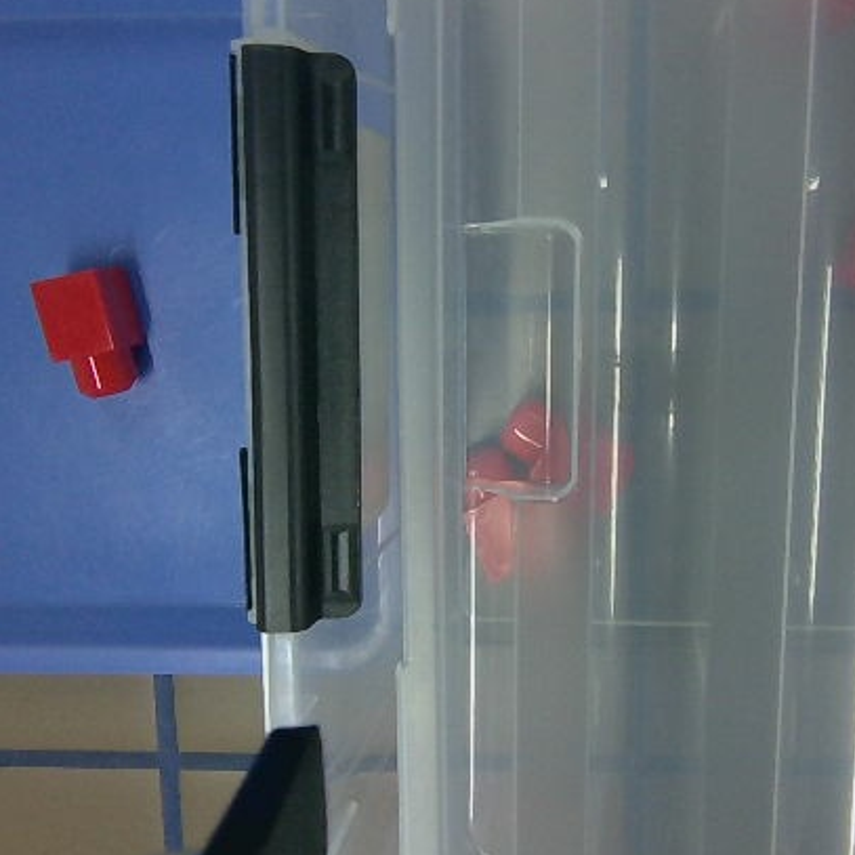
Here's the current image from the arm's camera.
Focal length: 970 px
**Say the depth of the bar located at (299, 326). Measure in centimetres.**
29.2

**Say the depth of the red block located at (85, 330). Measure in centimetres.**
43.5

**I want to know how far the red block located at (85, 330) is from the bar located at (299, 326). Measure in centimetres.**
19.4

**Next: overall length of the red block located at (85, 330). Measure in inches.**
2.3

